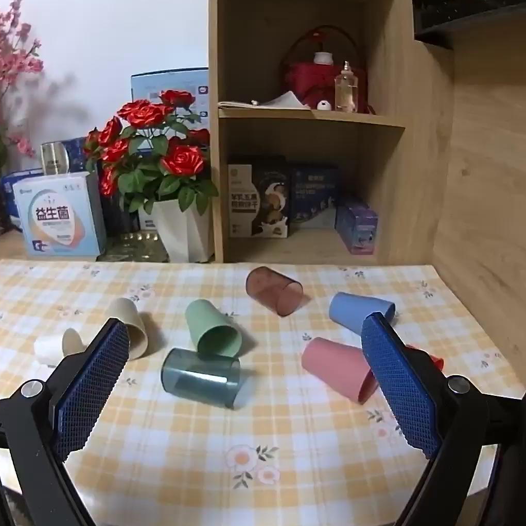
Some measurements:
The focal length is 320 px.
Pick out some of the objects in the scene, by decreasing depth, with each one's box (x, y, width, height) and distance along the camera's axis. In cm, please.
1. light blue box: [131, 68, 79, 61], 85.0 cm
2. purple box: [336, 198, 42, 57], 81.1 cm
3. light blue box: [13, 172, 94, 86], 80.4 cm
4. white flower pot: [152, 200, 61, 63], 74.7 cm
5. glass perfume bottle: [335, 61, 24, 52], 65.9 cm
6. red cup: [246, 267, 58, 50], 56.0 cm
7. blue cup: [329, 292, 66, 43], 50.9 cm
8. light green cup: [185, 299, 57, 58], 49.9 cm
9. beige cup: [106, 298, 42, 62], 48.7 cm
10. beige cup: [34, 328, 51, 39], 40.2 cm
11. red cup: [302, 337, 76, 68], 37.4 cm
12. dark green transparent cup: [161, 348, 80, 61], 36.6 cm

